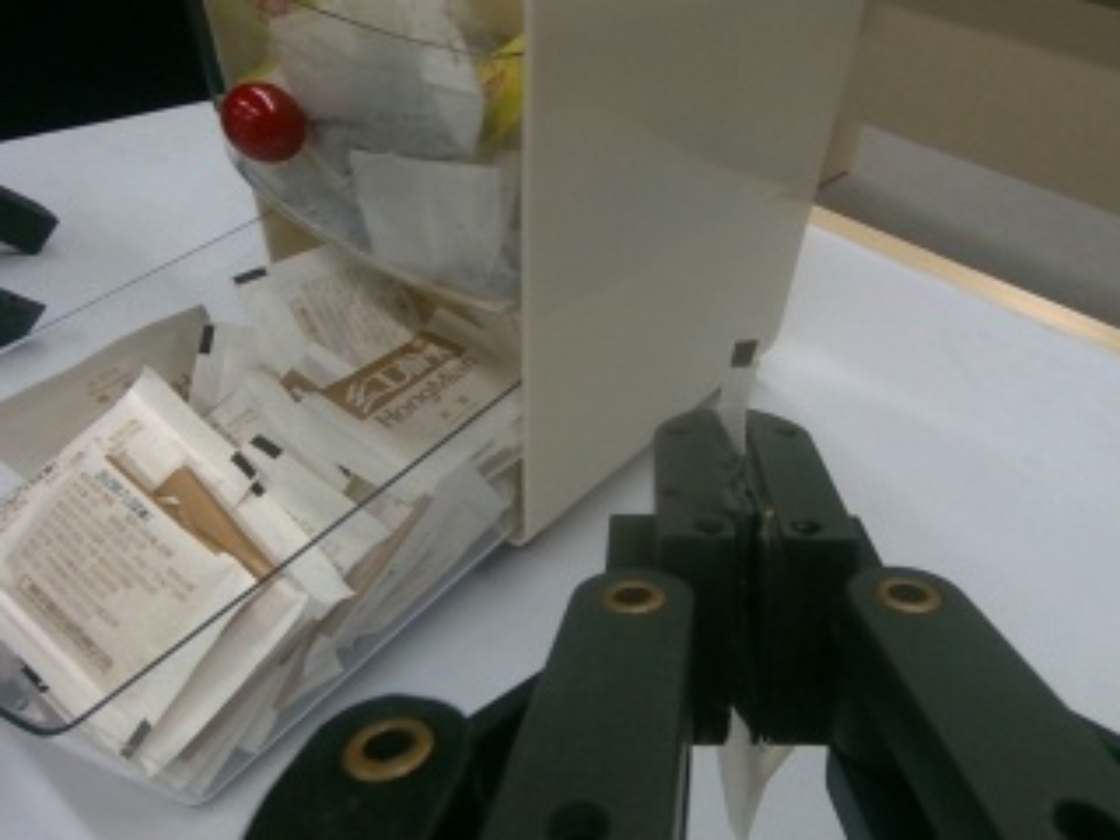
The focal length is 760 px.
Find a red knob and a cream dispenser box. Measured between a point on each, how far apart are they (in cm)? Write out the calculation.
Red knob: pixel (260, 117), depth ≈ 16.6 cm
Cream dispenser box: pixel (684, 225), depth ≈ 21.8 cm
Gap across the image ≈ 9.6 cm
Depth gap = 21.8 - 16.6 = 5.2 cm
Total distance = √(gap across the image² + depth gap²) = √(9.6² + 5.2²) = 10.9 cm
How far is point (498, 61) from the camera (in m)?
0.147
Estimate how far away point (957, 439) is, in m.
0.329
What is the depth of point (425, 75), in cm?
14.9
